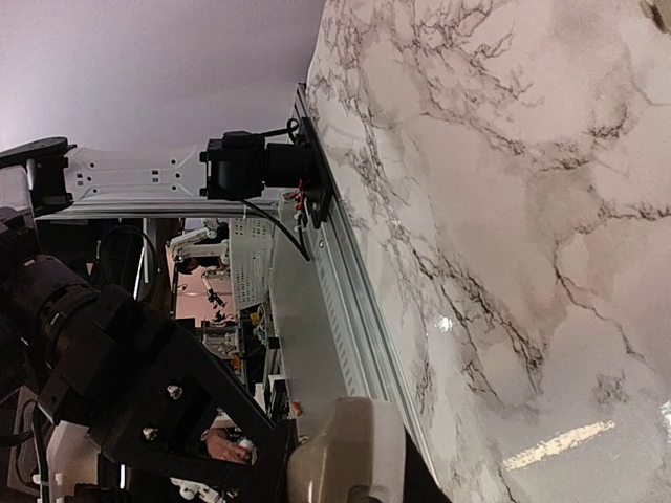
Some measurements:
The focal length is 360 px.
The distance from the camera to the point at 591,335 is 10.7 centimetres.
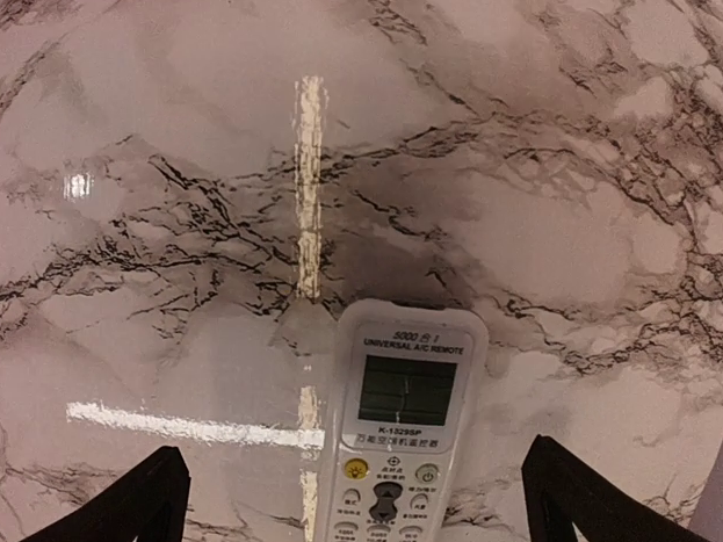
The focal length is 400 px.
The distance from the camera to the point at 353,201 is 13.8 centimetres.
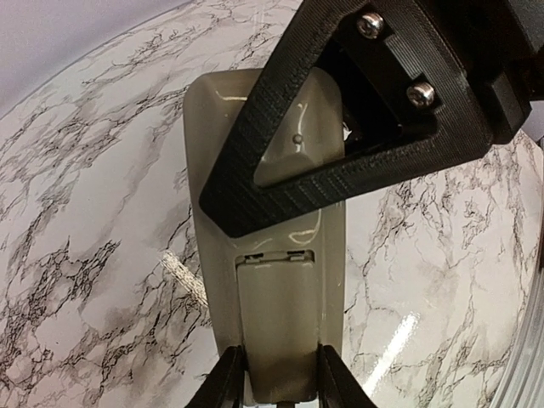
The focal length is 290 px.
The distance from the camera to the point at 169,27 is 38.8 centimetres.
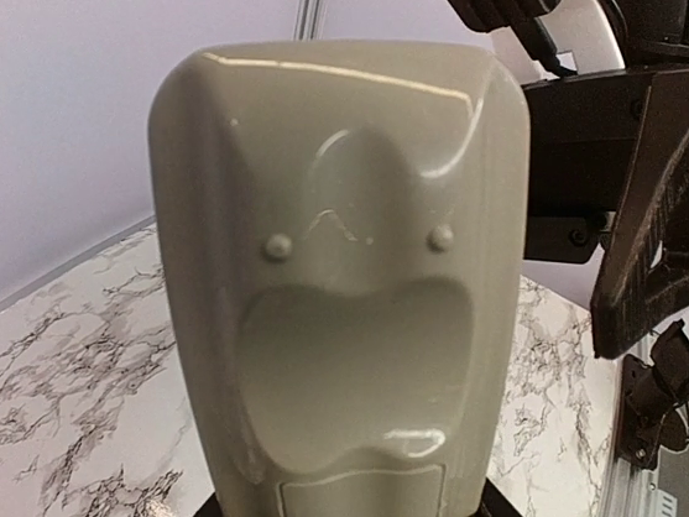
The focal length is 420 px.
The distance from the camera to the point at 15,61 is 33.0 centimetres.
